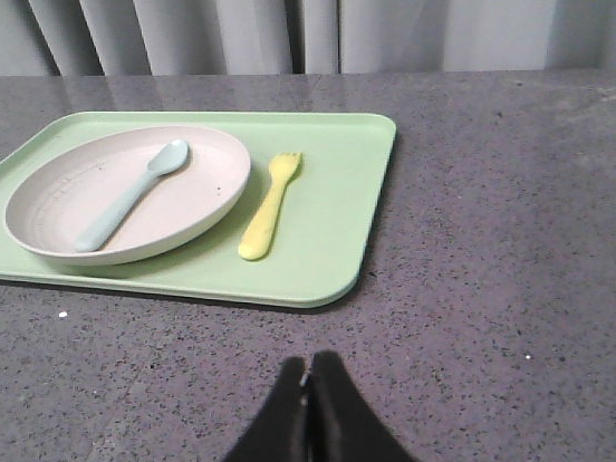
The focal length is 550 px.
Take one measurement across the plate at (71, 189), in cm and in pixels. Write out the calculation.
Actual span ≈ 19.1 cm
Opposite edges: (5, 228), (250, 164)
Apparent span = √((250 − 5)² + (228 − 164)²) = 253 px
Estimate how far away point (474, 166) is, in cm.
46.5
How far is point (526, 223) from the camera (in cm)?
39.8
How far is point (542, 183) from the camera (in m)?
0.435
